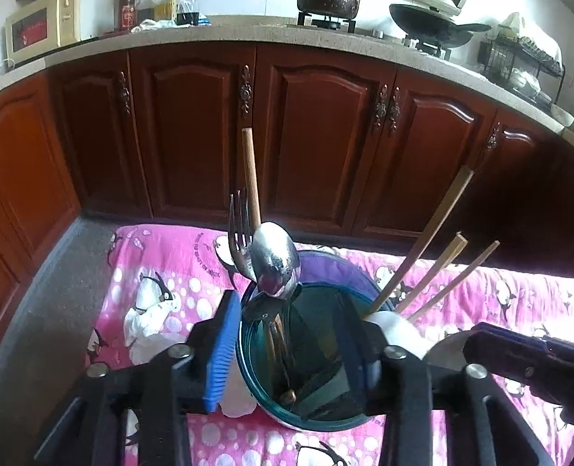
Need depth of the teal holder at x=268, y=406 from the camera. Report lengths in mm.
Answer:
147
Can you estimate how far the teal holder at x=268, y=406 is from pixel x=275, y=170 in mm?
Answer:
841
Seen from the camera, which is farther off, pixel x=77, y=105 or pixel x=420, y=277?
Answer:
pixel x=77, y=105
distance pixel x=482, y=376 and pixel x=420, y=277
Report lengths in mm.
Answer:
276
pixel x=482, y=376 or pixel x=516, y=200 nearer to camera
Answer:
pixel x=482, y=376
Of pixel x=416, y=58 and pixel x=436, y=127, which is a longer way from the camera?
Answer:
pixel x=436, y=127
How far is it from pixel x=436, y=127 over to pixel x=77, y=105 in mm?
Answer:
1245
